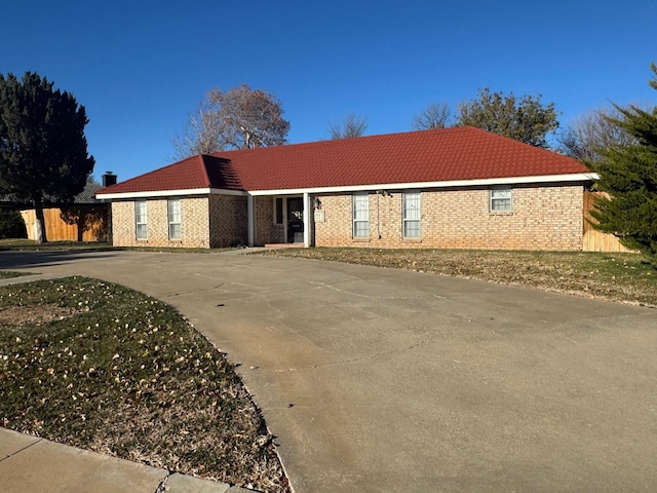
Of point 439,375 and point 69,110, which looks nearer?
point 439,375

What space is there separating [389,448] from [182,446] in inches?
56.8

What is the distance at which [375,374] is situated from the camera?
4918 mm

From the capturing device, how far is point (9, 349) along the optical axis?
5.80 m

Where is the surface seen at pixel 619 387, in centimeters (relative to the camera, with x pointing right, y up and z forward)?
(262, -127, 450)

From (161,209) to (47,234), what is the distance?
15223mm

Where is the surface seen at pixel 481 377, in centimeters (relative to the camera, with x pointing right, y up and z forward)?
(147, -125, 478)

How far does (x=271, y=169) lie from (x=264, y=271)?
12.2 metres

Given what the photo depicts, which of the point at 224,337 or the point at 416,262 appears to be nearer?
the point at 224,337

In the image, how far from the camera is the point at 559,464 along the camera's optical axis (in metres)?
3.21

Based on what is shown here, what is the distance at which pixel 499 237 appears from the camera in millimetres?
18000

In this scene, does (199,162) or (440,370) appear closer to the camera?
(440,370)

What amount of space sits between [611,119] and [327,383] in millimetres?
10026

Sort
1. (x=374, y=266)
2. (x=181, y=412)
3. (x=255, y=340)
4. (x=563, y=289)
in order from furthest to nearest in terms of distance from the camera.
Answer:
1. (x=374, y=266)
2. (x=563, y=289)
3. (x=255, y=340)
4. (x=181, y=412)

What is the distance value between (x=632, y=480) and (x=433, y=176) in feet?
53.9

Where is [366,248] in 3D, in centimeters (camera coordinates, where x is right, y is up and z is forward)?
(152, -6, 1973)

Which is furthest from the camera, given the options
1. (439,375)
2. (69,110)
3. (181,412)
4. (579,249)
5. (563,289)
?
(69,110)

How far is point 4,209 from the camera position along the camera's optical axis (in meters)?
35.7

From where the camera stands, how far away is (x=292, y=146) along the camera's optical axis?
2558cm

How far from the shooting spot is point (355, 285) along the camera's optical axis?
1011 cm

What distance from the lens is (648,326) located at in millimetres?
6598

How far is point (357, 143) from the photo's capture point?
77.4ft

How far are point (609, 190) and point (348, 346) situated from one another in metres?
8.01
